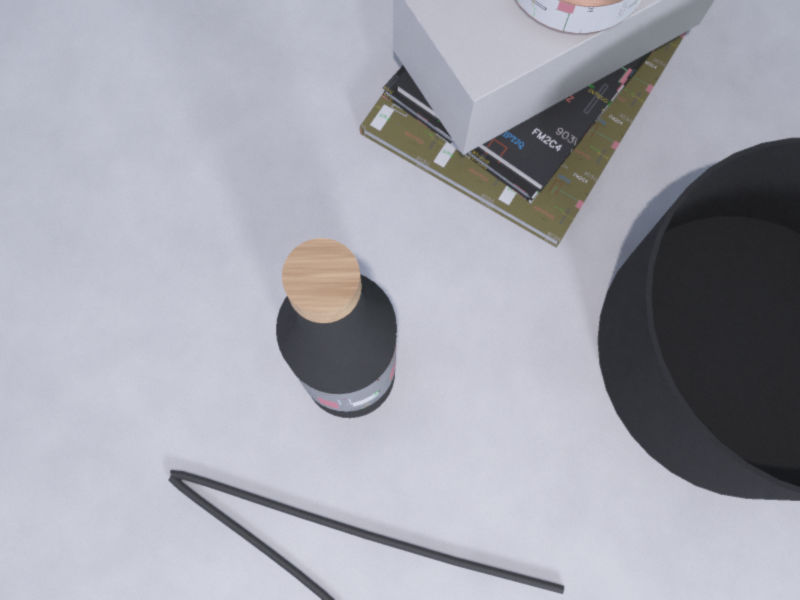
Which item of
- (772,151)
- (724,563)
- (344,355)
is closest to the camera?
(344,355)

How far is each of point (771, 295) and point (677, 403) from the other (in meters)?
0.17

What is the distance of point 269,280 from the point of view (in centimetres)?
54.8

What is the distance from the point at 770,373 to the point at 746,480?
12.8 cm

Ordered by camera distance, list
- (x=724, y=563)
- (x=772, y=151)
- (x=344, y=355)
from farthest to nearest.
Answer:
(x=724, y=563), (x=772, y=151), (x=344, y=355)

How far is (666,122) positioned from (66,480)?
47.7cm

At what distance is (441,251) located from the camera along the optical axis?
1.819 feet

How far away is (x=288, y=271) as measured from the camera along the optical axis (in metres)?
0.31

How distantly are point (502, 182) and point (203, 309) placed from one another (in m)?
0.22

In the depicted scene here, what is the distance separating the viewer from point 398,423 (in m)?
0.53

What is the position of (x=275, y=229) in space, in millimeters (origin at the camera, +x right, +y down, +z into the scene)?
(-86, -49, 557)

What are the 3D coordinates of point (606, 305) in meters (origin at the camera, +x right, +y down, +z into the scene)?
(0.136, 0.004, 0.530)

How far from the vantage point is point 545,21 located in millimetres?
469

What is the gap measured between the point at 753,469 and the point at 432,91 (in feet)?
0.97

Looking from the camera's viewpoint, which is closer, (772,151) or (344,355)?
(344,355)

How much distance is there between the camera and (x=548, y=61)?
47.2cm

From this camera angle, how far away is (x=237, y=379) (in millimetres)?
530

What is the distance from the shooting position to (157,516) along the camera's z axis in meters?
0.51

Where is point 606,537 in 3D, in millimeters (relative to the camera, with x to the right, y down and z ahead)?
(130, 150, 508)

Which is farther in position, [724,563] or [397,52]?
[397,52]

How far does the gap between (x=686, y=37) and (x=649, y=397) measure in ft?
0.98

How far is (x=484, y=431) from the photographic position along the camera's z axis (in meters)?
0.52
